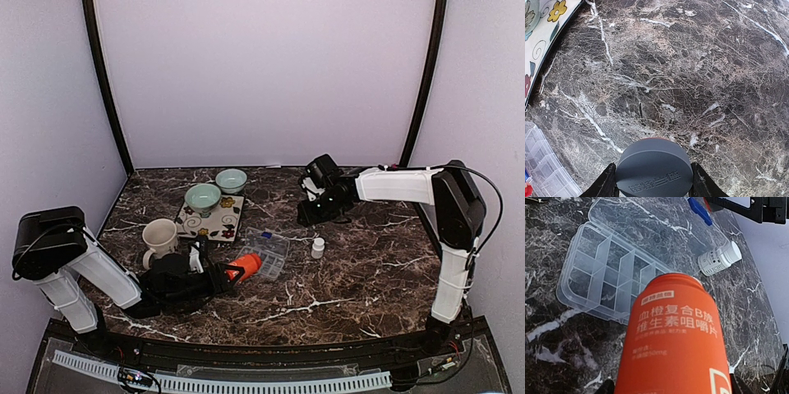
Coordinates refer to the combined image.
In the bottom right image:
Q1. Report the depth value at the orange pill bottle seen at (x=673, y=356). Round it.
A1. 8 centimeters

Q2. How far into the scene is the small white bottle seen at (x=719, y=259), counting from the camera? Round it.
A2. 29 centimeters

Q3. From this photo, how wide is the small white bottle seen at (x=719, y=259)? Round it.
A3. 3 centimeters

